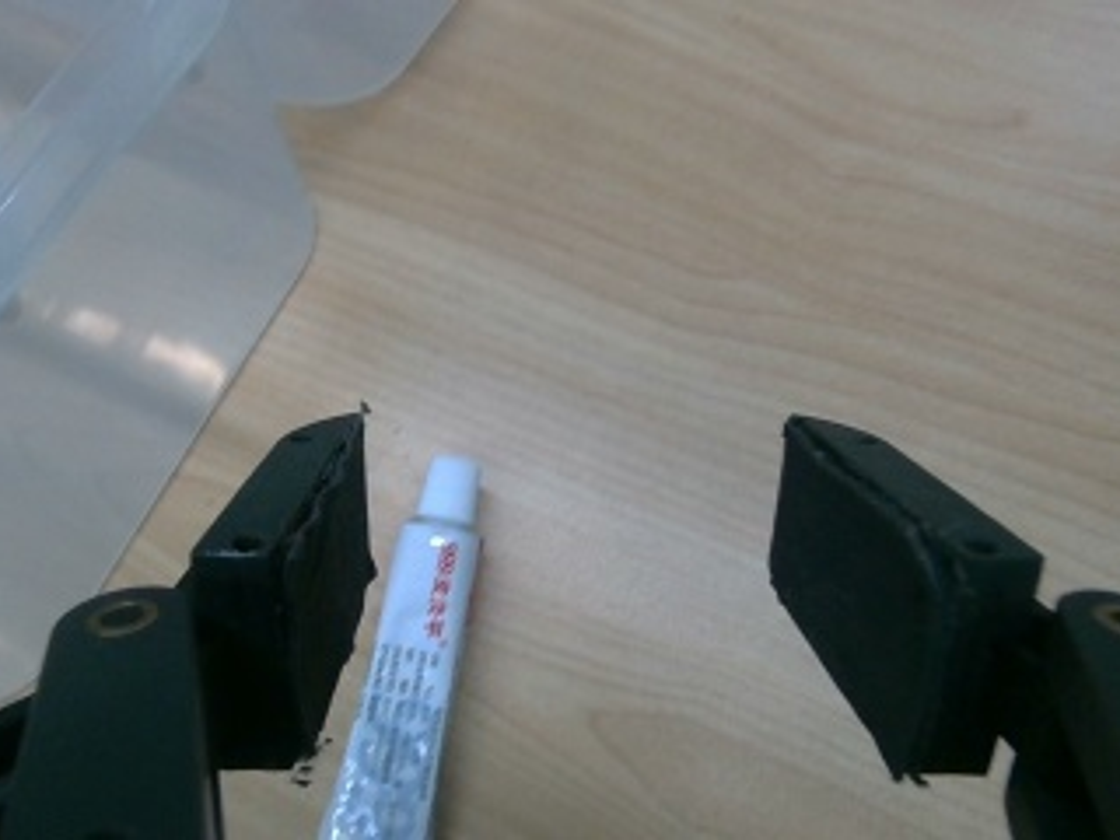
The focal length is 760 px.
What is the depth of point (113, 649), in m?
0.063
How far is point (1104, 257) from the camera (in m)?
0.225
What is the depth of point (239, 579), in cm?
6.9
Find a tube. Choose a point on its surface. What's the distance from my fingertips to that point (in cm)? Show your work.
Where the fingertips would meet: pixel (566, 463), depth ≈ 11.2 cm
Tube: pixel (411, 673), depth ≈ 17.6 cm
Ahead = object depth − fingertip depth = 17.6 − 11.2 = 6.4 cm
Right of the fingertips ≈ -3.1 cm
Down from the fingertips ≈ 5.2 cm
Distance = √(ahead² + right² + down²) = √(6.4² + (-3.1)² + 5.2²) = 8.8 cm
